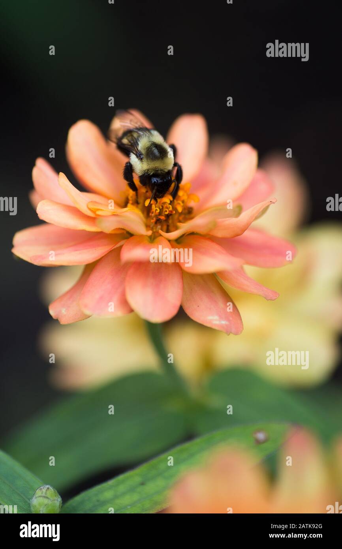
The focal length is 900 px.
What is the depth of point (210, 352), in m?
0.204
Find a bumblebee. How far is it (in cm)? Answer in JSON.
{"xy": [145, 155], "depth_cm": 16.0}
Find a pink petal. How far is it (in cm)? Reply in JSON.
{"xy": [79, 250], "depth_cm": 14.7}
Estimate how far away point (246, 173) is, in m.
0.159
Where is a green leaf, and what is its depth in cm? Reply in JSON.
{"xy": [164, 476], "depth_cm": 13.7}
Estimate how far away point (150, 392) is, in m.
0.192
